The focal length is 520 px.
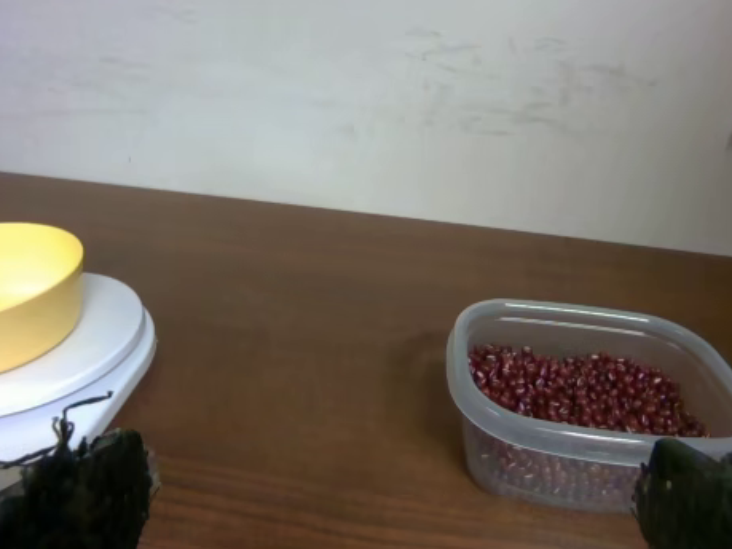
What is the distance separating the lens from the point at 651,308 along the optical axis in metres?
0.481

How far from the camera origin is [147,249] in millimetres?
523

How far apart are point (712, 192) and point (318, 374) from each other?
0.500m

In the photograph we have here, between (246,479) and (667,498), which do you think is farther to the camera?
(246,479)

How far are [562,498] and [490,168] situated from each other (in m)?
0.399

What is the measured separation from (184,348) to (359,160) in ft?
1.017

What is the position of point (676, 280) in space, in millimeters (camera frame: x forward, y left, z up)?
(534, -335, -6)

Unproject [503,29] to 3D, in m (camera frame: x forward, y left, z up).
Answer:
(0.515, -0.140, 0.249)

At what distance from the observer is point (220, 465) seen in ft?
0.997

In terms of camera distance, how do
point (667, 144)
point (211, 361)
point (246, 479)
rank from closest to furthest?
1. point (246, 479)
2. point (211, 361)
3. point (667, 144)

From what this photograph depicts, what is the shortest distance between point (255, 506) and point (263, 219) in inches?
14.77

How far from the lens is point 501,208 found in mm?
610

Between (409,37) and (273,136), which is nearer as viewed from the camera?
(409,37)

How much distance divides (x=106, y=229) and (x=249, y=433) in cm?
33.8

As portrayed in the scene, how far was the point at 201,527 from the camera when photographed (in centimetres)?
27.0

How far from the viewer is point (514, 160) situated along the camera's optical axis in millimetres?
579

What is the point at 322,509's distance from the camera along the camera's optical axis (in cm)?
28.2

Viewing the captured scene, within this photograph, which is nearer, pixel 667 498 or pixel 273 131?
pixel 667 498

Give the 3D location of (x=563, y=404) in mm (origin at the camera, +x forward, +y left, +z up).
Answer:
(299, -117, -77)

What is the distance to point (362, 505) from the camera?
284 millimetres

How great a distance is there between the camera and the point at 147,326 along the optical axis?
1.200ft

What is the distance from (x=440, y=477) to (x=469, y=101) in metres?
0.403

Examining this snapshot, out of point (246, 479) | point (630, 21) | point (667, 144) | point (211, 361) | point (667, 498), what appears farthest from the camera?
point (667, 144)
